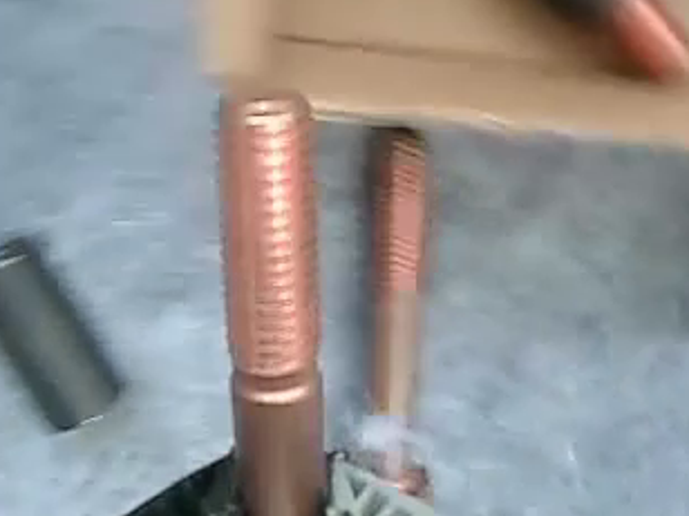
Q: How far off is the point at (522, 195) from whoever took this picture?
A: Roughly 19.0 cm from the viewpoint.
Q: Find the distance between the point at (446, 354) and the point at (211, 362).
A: Close to 4.6 cm.
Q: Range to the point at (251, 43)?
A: Approximately 13.2 cm.
